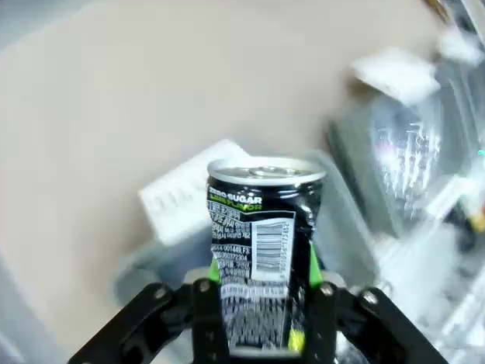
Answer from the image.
1. What distance separates the dark can at (x=263, y=252) from the camera in centimetres?
Roughly 10.6 centimeters.
2. Which one's further back, the point at (x=350, y=159) or the point at (x=438, y=318)?
The point at (x=438, y=318).
3. If I'm looking through this camera, how far away is the point at (x=238, y=78) in centimetres?
Roughly 38.1 centimeters.
4. please estimate depth for the point at (x=16, y=163)
I need it in centimetres.
Roughly 28.6 centimeters.
5. Estimate depth: the point at (x=422, y=108). I need it in centimetres.
Roughly 45.8 centimeters.
6. How far does the point at (x=422, y=108) sit from the dark can at (x=263, y=252) in centimetres?
Roughly 52.0 centimeters.
7. From the camera, how far is the point at (x=375, y=21) in centimetres?
Roughly 46.9 centimeters.
